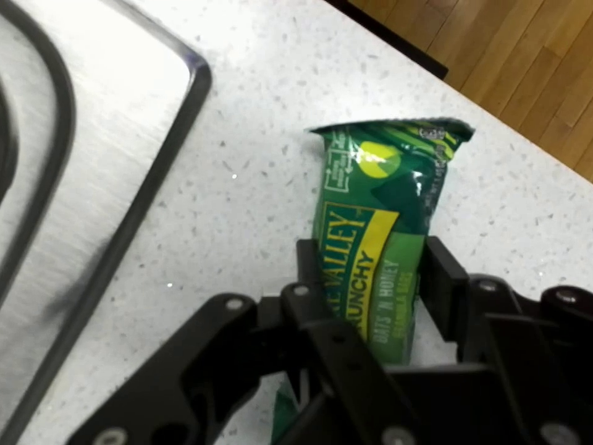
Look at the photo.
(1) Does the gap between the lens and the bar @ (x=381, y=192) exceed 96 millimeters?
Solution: Yes
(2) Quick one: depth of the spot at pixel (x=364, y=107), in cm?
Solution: Roughly 17.6 centimeters
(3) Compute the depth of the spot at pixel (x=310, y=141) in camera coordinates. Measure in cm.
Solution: Roughly 17.6 centimeters
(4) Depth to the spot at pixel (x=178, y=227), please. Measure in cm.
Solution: Roughly 17.5 centimeters
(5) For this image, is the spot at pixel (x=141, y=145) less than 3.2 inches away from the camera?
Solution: No
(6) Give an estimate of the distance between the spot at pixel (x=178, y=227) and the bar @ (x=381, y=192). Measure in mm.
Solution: Roughly 79 millimeters
